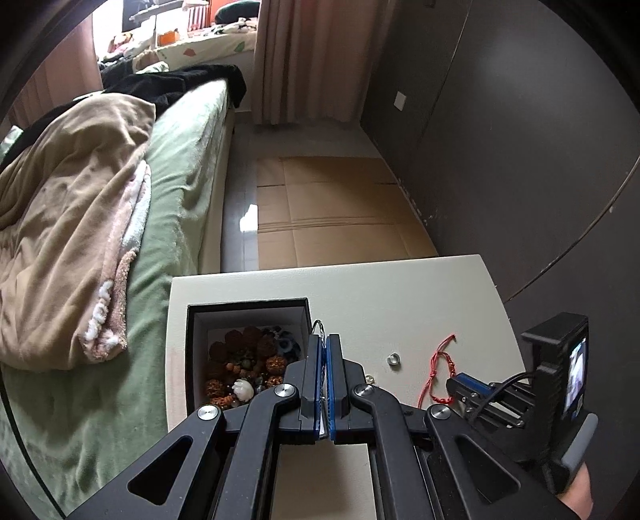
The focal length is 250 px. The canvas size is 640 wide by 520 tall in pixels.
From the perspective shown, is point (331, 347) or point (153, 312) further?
point (153, 312)

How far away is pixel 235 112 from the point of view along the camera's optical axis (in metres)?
1.197

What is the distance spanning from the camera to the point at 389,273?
302mm

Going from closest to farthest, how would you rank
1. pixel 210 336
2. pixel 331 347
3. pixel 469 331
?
pixel 331 347 < pixel 210 336 < pixel 469 331

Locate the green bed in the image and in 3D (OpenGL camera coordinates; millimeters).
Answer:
[168, 200], at (-257, 130, -340)

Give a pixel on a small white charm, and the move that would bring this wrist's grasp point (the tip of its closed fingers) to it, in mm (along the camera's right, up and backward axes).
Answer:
(242,387), offset (-65, -55, -51)

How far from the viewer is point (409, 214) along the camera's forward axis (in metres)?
1.031

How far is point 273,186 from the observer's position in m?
1.021

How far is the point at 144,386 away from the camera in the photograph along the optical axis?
0.196 meters

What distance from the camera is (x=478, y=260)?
332 mm

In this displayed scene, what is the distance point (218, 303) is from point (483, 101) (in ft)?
2.993

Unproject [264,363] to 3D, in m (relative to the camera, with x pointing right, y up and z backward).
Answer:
(-0.049, -0.073, -0.199)

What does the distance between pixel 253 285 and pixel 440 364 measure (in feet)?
0.764

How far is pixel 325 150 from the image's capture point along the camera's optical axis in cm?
121.9

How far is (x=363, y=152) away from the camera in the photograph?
1.261 metres

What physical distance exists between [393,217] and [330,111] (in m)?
0.866

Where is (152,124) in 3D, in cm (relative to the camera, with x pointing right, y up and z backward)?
(-38.8, 35.3, -38.0)

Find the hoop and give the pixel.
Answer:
(319,324)

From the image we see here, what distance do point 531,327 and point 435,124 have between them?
0.827m

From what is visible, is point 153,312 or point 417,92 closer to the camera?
point 153,312
